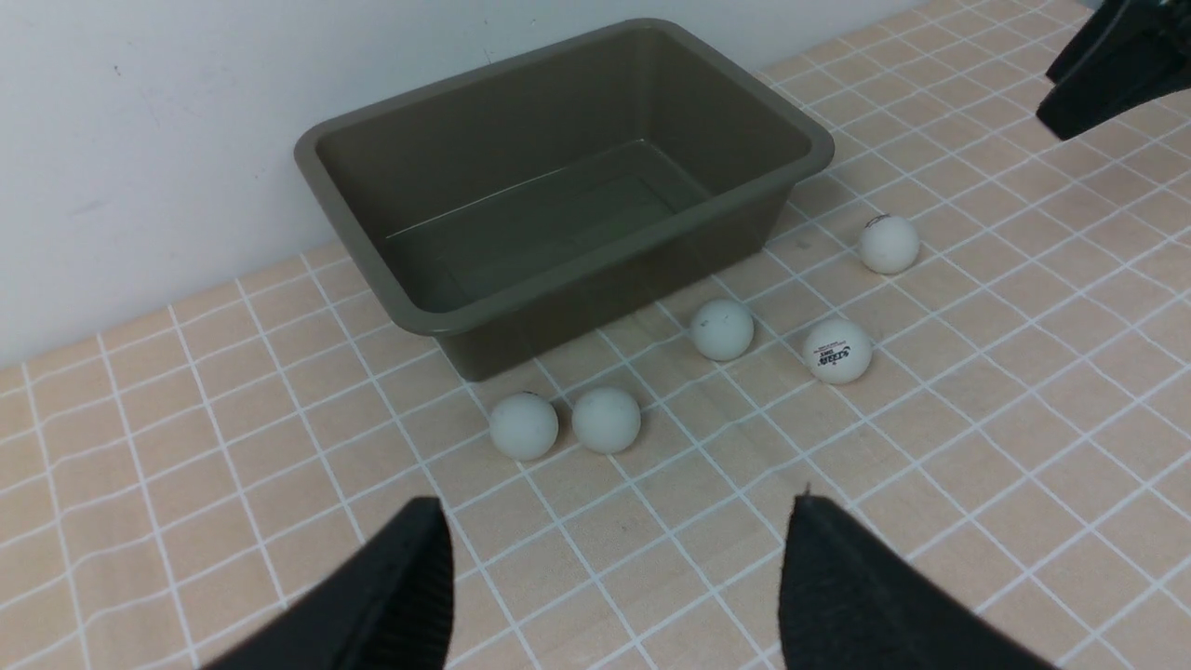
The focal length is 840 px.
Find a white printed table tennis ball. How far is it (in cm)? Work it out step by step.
Location: (837, 350)
Edges: (822, 381), (852, 322)
Span in the image = sqrt((852 - 822)^2 + (381 - 322)^2) = 66 px
Real span: about 3.9 cm
Distance from the camera = focal length * real span / span in the image = 840 * 3.9 / 66 = 49.6 cm
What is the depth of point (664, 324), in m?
0.565
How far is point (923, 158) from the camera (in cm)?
67.4
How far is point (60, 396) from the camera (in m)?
0.542
